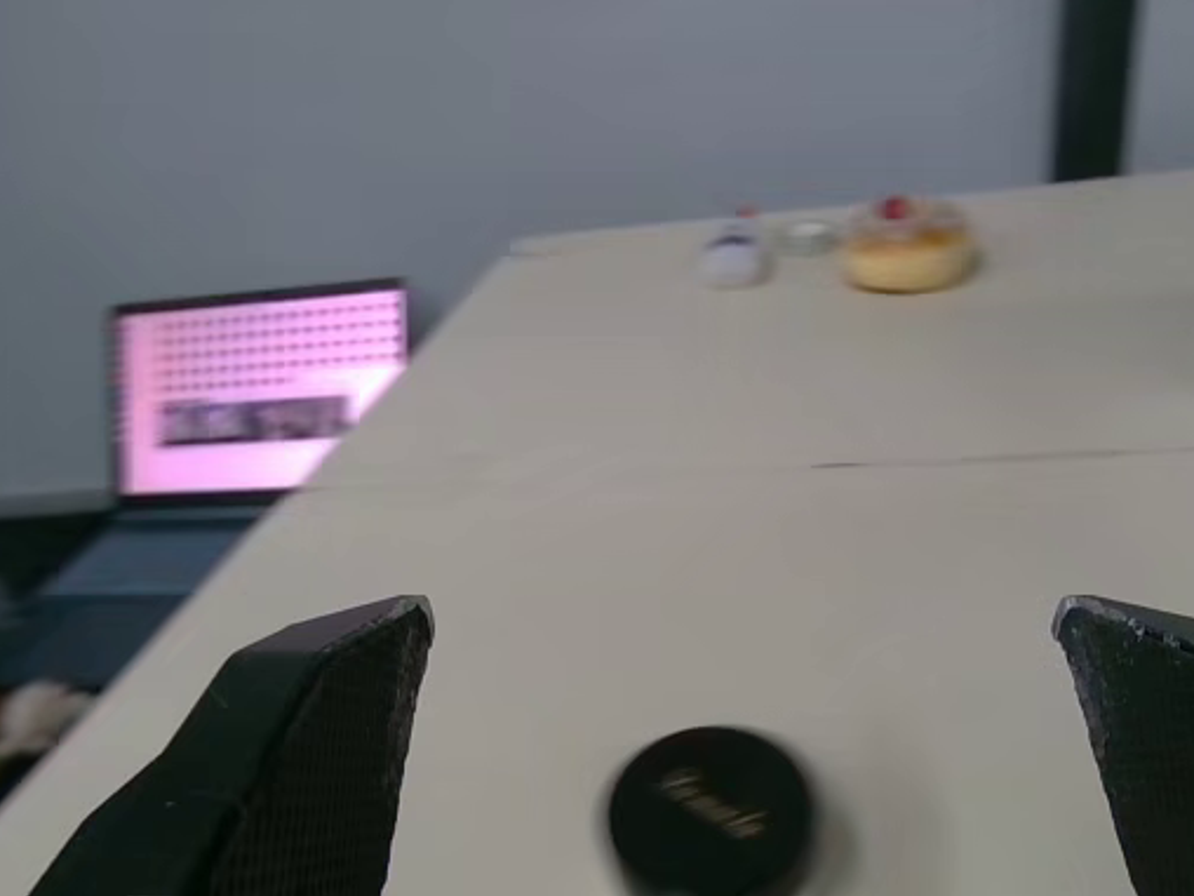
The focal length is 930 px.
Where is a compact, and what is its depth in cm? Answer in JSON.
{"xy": [715, 805], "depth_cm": 21.8}
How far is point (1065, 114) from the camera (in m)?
0.763
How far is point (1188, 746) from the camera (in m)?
0.077
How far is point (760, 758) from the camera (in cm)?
22.7
